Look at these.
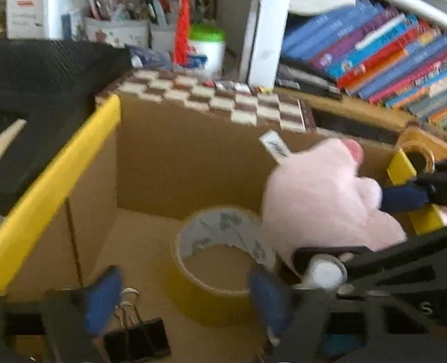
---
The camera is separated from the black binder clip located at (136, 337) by 20 cm.
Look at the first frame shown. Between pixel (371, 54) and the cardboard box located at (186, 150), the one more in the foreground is the cardboard box located at (186, 150).
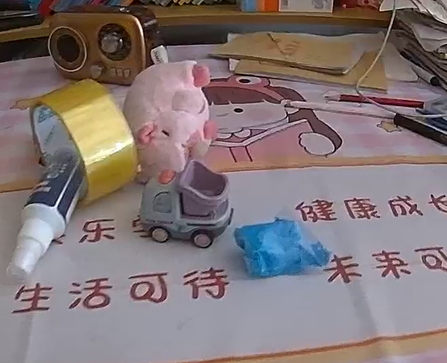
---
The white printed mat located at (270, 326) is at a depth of 28 cm.
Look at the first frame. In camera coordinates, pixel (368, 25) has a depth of 53 cm.
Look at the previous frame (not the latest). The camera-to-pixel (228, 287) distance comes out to 27 cm.
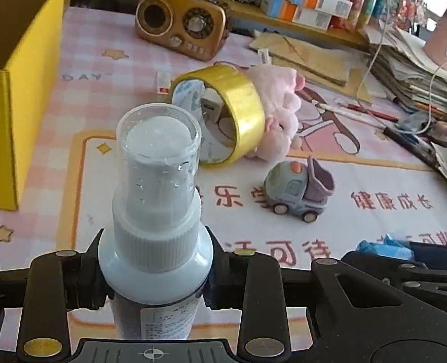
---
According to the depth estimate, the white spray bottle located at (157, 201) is 8 cm from the camera.
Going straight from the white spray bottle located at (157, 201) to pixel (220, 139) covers 29 cm.
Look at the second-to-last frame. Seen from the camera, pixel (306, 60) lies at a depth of 64 cm.
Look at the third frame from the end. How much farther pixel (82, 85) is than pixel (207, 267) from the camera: 16 cm.
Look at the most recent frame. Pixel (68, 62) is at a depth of 44 cm.
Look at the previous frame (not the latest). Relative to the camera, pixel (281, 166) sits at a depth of 43 cm.
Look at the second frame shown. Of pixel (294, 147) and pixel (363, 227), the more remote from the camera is pixel (294, 147).
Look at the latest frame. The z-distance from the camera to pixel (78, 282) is 9 cm.
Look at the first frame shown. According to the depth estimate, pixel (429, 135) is 40 cm from the camera.
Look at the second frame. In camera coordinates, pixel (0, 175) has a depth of 42 cm.
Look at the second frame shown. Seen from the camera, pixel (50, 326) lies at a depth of 28 cm.
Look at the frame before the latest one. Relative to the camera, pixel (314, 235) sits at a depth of 35 cm.
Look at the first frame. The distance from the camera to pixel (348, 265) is 14 cm.
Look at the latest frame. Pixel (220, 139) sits 37 cm from the camera.
